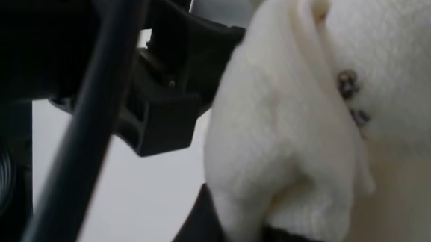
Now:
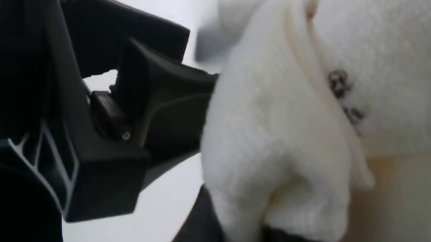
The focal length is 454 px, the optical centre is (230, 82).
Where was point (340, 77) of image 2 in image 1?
moved
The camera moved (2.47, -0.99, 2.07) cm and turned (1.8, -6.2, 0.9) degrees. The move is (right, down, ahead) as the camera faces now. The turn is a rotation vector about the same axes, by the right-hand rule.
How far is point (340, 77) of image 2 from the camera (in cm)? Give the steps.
Same point in image 1: it moved, so can't triangulate
Depth by eye: about 10.6 cm
